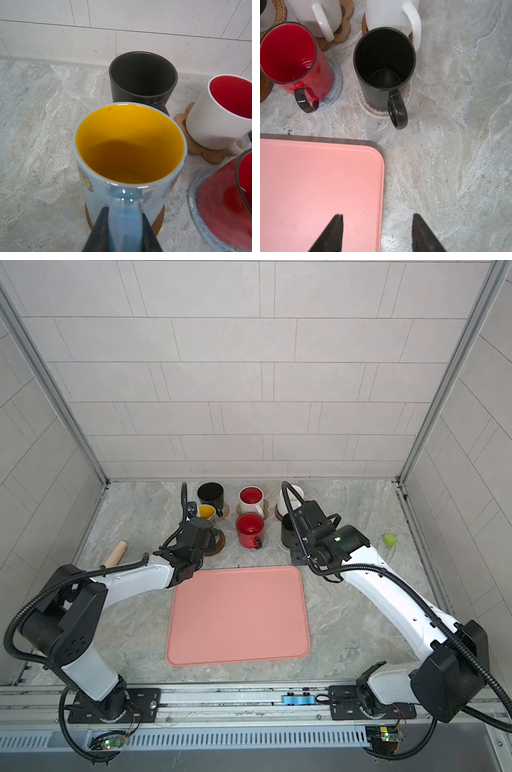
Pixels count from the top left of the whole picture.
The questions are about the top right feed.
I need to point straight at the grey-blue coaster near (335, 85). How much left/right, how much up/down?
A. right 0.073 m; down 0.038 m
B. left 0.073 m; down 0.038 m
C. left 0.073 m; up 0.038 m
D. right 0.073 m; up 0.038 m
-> C. left 0.073 m; up 0.038 m
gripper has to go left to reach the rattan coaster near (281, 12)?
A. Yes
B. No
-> A. Yes
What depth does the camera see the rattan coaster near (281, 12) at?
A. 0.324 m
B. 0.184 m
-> A. 0.324 m
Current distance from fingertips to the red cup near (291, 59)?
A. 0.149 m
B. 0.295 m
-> B. 0.295 m
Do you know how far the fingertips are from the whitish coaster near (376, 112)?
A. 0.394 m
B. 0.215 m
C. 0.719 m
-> B. 0.215 m
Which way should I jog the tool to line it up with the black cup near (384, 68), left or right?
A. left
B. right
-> B. right
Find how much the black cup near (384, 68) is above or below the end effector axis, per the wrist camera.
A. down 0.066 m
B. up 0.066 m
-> B. up 0.066 m
